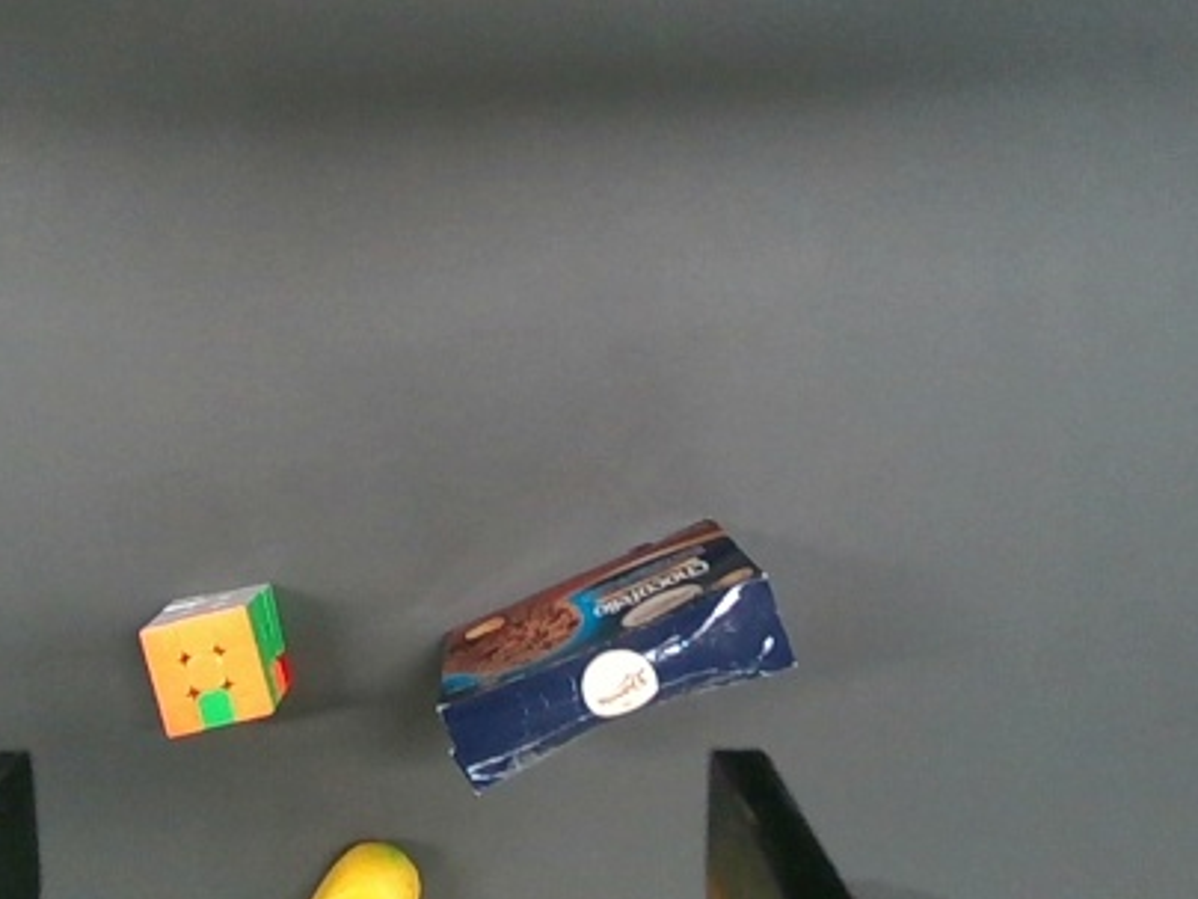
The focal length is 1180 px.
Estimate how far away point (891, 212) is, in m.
0.609
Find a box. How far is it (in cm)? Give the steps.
Position in the image: (677, 615)
Edges: (444, 714), (769, 585)
Apparent span = √((769 − 444)² + (714 − 585)²) = 350 px
True span ≈ 15.2 cm
Depth = focal length × true span / apparent span = 1180 × 15.2 / 350 = 51.2 cm
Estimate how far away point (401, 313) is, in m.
0.618
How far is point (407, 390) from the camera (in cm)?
61.9
